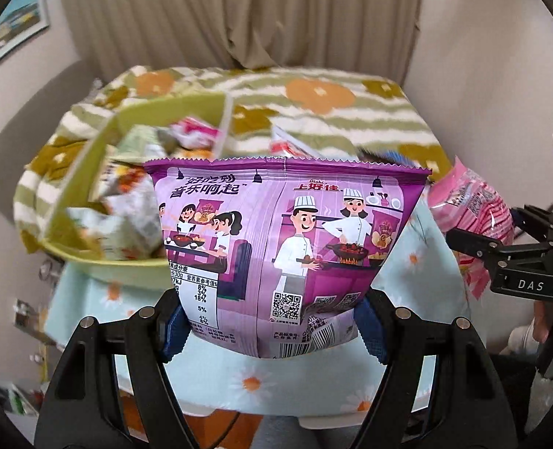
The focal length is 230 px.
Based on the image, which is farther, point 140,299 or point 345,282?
point 140,299

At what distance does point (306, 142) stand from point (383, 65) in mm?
947

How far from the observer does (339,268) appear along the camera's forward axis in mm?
70

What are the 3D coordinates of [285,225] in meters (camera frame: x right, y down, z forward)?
(0.003, 0.000, 0.071)

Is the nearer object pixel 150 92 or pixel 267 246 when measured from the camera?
pixel 267 246

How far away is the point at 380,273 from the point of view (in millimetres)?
264

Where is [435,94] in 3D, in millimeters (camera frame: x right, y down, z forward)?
(794, -627, 766)

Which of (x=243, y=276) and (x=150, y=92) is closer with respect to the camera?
(x=243, y=276)

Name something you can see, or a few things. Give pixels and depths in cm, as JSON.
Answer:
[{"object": "daisy-print table", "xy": [247, 385], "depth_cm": 19.6}, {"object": "green box", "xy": [93, 177], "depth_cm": 28.5}, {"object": "purple snack bag", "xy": [283, 250], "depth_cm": 6.8}]

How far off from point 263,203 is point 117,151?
35.4 centimetres

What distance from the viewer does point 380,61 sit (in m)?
0.99

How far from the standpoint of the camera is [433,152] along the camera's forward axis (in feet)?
2.07

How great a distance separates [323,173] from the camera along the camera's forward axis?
0.08 m

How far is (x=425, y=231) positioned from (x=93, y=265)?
1.506 feet

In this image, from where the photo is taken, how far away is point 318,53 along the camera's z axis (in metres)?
1.00

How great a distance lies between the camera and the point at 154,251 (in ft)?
0.84

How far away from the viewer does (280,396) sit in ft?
0.62

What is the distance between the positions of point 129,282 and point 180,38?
1.37 metres
